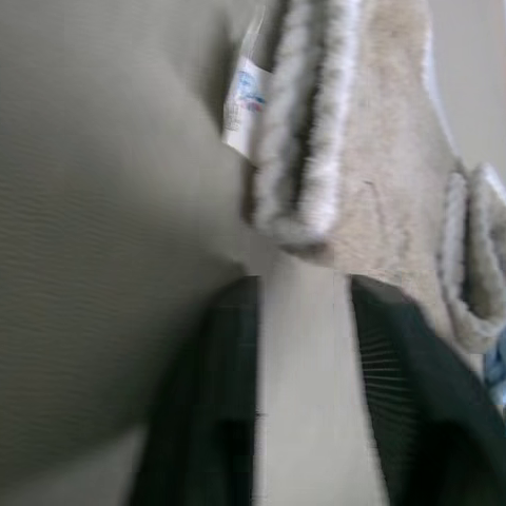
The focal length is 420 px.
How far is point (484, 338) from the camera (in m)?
0.22
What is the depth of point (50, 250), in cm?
6.1
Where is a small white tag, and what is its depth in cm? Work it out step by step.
Location: (244, 105)
Endpoints: (237, 151), (252, 63)
Size in the image = √((252 - 237)² + (151 - 63)²) = 89 px
True size ≈ 2.0 cm
Depth = focal length × true size / size in the image = 420 × 2.0 / 89 = 9.4 cm
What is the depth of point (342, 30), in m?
0.09
